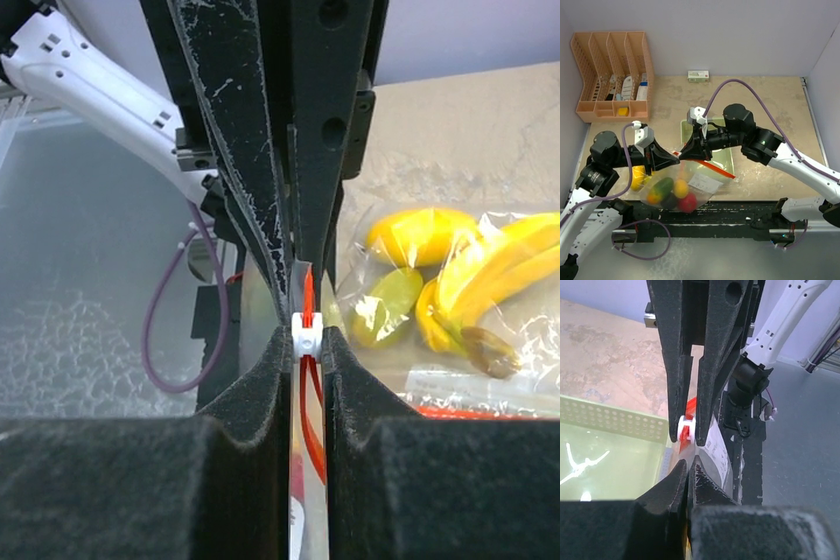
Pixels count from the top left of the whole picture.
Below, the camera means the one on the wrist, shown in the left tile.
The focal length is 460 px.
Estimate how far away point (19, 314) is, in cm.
58.5
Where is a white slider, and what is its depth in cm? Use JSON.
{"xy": [305, 333], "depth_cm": 13.3}
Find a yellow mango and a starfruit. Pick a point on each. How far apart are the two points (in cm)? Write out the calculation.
Yellow mango: pixel (421, 233), depth ≈ 43.4 cm
Starfruit: pixel (384, 306), depth ≈ 43.6 cm
Gap across the image ≈ 7.7 cm
Depth gap = 43.6 − 43.4 = 0.2 cm
Total distance = √(gap across the image² + depth gap²) = √(7.7² + 0.2²) = 7.7 cm
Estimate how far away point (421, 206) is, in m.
0.537
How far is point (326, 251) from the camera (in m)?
0.156
